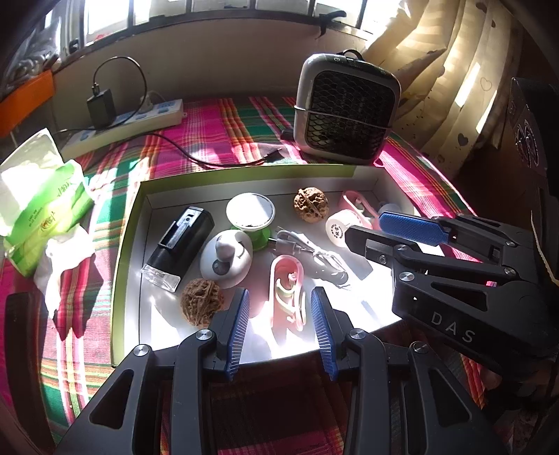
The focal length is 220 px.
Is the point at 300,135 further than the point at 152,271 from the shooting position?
Yes

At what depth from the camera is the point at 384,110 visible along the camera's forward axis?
0.188 meters

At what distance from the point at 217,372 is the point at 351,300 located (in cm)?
11.4

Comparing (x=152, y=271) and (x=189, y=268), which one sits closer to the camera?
(x=152, y=271)

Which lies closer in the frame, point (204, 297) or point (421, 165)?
point (204, 297)

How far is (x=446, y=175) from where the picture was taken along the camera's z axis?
65.9 cm

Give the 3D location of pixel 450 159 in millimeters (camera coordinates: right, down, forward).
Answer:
(671, -307, 603)

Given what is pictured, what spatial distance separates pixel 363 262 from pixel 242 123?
0.894 feet

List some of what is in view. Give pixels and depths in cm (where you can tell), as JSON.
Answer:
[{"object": "white cable", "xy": [307, 252]}, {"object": "grey fan heater", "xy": [346, 109], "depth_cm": 19.5}, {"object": "white round gadget", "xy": [227, 259], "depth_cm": 13.4}, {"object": "black box", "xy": [182, 245], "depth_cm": 13.7}, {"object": "green tissue pack", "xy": [38, 203]}, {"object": "white-topped green cup", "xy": [250, 214], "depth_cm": 14.6}]

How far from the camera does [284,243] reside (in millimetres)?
160

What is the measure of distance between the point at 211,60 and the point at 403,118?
58.6 centimetres

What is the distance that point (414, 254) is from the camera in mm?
93

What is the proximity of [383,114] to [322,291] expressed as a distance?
0.678ft

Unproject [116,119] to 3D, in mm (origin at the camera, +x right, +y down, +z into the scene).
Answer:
(-299, -218, 264)

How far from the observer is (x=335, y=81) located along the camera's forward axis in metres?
0.174

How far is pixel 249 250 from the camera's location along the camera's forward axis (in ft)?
0.467

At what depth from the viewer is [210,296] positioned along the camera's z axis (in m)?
0.118

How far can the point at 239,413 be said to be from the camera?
0.320 ft
